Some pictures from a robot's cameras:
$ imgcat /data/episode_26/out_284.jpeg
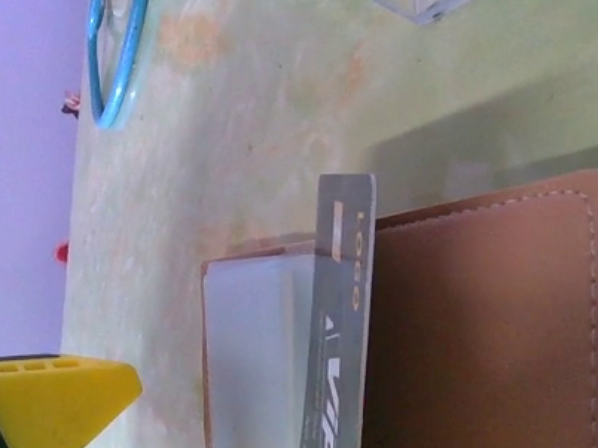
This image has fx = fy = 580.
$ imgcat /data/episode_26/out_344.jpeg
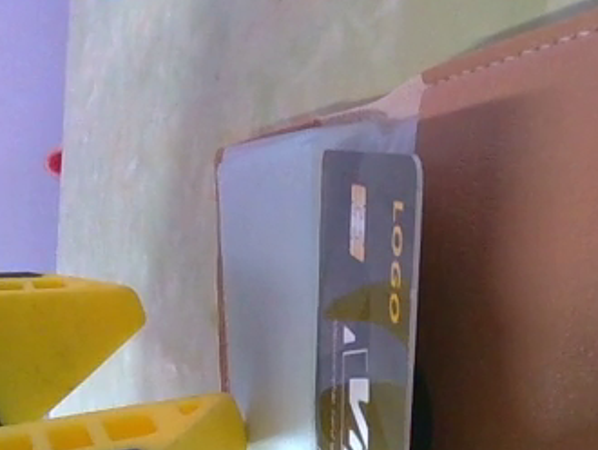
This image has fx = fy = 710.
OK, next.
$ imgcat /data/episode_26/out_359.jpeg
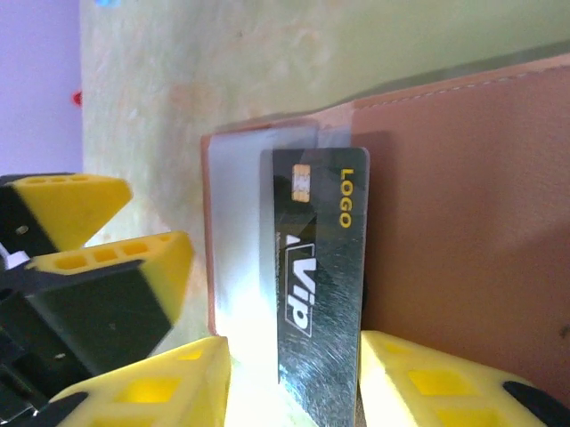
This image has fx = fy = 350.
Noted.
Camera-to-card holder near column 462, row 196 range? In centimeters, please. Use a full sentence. The estimated depth of the card holder near column 462, row 196 from the camera is 8.1 centimetres.
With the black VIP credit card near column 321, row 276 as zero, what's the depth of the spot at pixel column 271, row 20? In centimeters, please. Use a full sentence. The spot at pixel column 271, row 20 is farther from the camera than the black VIP credit card near column 321, row 276 by 4.0 centimetres.
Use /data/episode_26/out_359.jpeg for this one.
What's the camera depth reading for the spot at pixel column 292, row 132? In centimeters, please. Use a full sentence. The distance between the lens and the spot at pixel column 292, row 132 is 12.5 centimetres.
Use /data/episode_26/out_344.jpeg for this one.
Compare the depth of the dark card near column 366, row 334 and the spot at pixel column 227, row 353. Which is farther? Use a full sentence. Of the two, the dark card near column 366, row 334 and the spot at pixel column 227, row 353, the farther is the spot at pixel column 227, row 353.
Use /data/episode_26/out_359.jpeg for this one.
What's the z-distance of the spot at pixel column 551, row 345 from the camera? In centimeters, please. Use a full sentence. The spot at pixel column 551, row 345 appears at a camera distance of 6.9 centimetres.
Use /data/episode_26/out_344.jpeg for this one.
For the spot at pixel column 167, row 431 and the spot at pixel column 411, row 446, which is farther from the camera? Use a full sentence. When the spot at pixel column 167, row 431 and the spot at pixel column 411, row 446 are compared by camera distance, the farther is the spot at pixel column 167, row 431.
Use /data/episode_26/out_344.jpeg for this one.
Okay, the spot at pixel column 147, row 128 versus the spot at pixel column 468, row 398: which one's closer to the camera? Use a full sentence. From the camera's viewpoint, the closer of the spot at pixel column 147, row 128 and the spot at pixel column 468, row 398 is the spot at pixel column 468, row 398.
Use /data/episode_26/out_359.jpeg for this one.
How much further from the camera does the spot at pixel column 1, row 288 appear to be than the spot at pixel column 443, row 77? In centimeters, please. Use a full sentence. Subtracting the depth of the spot at pixel column 443, row 77 from that of the spot at pixel column 1, row 288 gives 3.1 centimetres.
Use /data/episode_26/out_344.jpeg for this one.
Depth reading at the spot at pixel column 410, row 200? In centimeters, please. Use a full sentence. The spot at pixel column 410, row 200 lies at roughly 9.7 centimetres from the camera.
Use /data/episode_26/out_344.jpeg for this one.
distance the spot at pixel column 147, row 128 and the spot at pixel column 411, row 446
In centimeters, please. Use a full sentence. The straight-line distance between the spot at pixel column 147, row 128 and the spot at pixel column 411, row 446 is 24.9 centimetres.
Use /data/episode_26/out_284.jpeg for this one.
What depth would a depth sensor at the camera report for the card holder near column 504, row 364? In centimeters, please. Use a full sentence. As far as I can tell, the card holder near column 504, row 364 is 8.3 centimetres from the camera.
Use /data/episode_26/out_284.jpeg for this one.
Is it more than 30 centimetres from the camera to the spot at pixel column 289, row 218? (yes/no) no
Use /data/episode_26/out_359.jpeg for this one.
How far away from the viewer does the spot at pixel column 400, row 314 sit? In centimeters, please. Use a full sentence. The spot at pixel column 400, row 314 appears at a camera distance of 9.6 centimetres.
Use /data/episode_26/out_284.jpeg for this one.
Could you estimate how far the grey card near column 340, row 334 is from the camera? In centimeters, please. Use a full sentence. The camera sees the grey card near column 340, row 334 at a depth of 10.0 centimetres.
